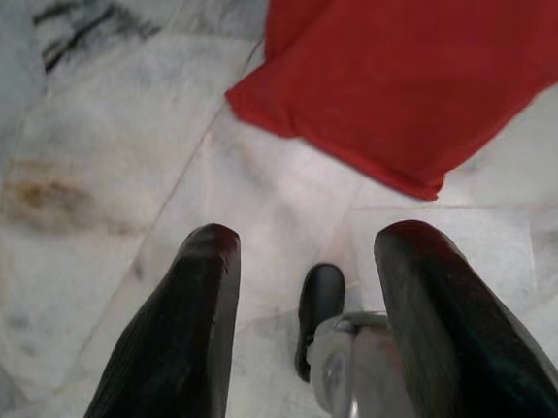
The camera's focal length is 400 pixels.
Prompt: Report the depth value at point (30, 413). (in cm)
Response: roughly 64.9 centimeters

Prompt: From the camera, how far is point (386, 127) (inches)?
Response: roughly 19.6 inches

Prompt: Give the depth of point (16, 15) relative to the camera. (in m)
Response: roughly 0.643 meters

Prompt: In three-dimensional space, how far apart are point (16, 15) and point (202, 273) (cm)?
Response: roughly 77.8 centimeters

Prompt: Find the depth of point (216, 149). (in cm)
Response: roughly 63.6 centimeters

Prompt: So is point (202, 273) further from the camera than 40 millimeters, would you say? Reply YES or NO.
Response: YES

